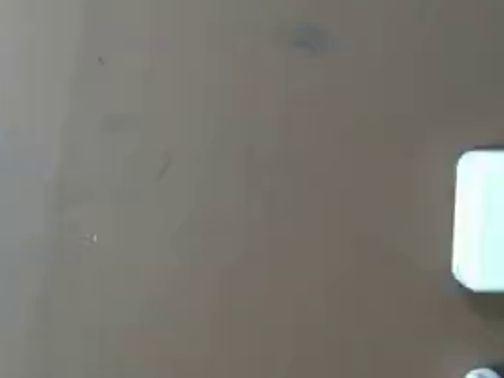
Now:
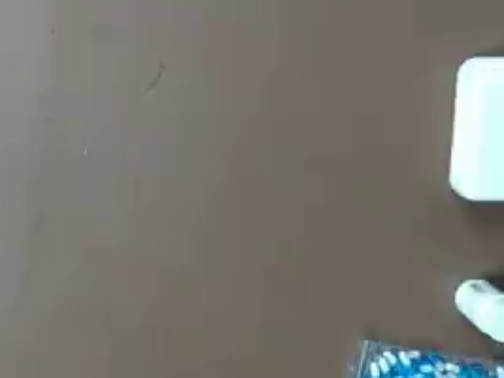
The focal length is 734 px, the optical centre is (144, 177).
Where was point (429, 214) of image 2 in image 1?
[432, 303]
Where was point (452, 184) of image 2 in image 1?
[454, 273]
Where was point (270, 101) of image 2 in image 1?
[275, 191]
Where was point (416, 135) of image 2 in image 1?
[417, 225]
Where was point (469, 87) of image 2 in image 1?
[468, 179]
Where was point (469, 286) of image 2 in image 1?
[474, 375]
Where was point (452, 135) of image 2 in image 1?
[453, 225]
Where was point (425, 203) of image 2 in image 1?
[428, 292]
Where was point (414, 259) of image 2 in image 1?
[419, 348]
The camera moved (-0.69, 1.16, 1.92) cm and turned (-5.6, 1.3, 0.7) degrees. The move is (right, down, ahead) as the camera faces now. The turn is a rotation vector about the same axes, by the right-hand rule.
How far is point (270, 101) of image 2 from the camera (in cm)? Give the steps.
Same point in image 1: (275, 191)
Lens distortion: small
With the camera's turn undone = (275, 191) rotated by (5.6, -1.3, -0.7) degrees = (258, 118)
Parallax in y = 118 - 101 = 17 px
Pixels from centre = 118 - 177 = -59 px
Depth = (focal length · move down - pixels from centre · move ahead) / parallax = (734 · 1.16 - (-59) · 1.92) / 17 = (851.44 - (-113.28)) / 17 = 964.72 / 17 = 56.7 cm
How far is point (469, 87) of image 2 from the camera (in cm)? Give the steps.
Same point in image 1: (468, 179)
Lens distortion: small
With the camera's turn undone = (468, 179) rotated by (5.6, -1.3, -0.7) degrees = (449, 104)
Parallax in x = 449 - 469 = -20 px
Pixels from centre = 449 - 144 = 305 px
Depth = (focal length · move right - pixels from centre · move ahead) / parallax = (734 · (-0.69) - 305 · 1.92) / (-20) = (-506.46 - 585.6) / (-20) = -1092.06 / (-20) = 54.6 cm
